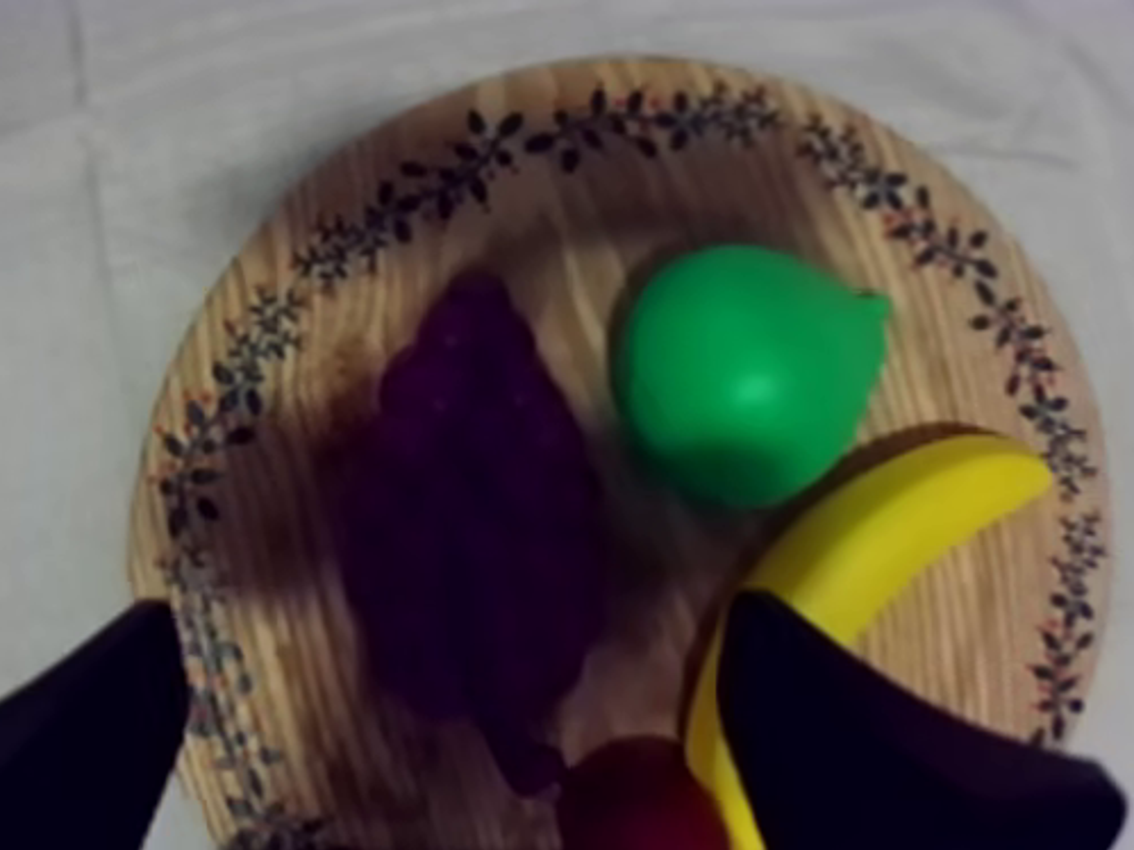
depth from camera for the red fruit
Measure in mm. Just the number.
213
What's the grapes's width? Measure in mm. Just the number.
63
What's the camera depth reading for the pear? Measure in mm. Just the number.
193
